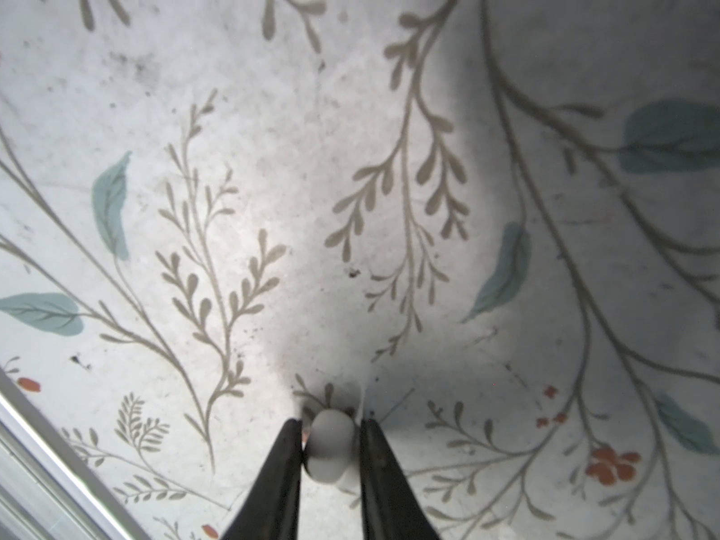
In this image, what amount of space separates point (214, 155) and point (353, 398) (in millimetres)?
76

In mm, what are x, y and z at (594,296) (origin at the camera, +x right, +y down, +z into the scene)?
(59, 6, 82)

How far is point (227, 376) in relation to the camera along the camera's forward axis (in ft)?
0.309

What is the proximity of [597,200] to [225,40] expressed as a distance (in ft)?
0.296

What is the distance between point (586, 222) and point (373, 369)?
0.064 metres

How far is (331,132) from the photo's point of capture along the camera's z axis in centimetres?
7.0

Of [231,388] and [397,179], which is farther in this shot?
[231,388]

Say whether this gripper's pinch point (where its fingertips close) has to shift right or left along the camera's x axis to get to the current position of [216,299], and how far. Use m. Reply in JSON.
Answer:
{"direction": "left", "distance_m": 0.034}

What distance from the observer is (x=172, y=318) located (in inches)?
3.45

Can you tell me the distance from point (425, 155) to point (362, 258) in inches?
1.09

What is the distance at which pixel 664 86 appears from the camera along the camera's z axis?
66mm

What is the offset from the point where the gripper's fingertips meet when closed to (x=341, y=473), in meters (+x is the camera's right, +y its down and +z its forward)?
(0.002, 0.008, -0.003)

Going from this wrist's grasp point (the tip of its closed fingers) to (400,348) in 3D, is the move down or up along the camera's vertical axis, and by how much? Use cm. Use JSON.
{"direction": "up", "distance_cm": 2.8}

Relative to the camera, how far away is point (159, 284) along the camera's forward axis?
3.30 inches

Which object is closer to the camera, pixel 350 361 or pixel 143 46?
pixel 143 46

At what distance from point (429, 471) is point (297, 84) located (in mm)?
115

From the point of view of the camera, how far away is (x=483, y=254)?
3.10 inches

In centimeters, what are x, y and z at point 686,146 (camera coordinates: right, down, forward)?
(6.9, -2.4, 7.0)

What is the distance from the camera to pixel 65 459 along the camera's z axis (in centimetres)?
11.1

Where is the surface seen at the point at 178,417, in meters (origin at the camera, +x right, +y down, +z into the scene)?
(-0.063, 0.048, 0.101)

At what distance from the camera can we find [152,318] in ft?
0.289

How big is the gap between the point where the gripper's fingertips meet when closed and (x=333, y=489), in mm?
28

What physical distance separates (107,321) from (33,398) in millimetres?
50

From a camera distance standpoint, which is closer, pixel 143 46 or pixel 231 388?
pixel 143 46

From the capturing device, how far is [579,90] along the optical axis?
6.7 centimetres
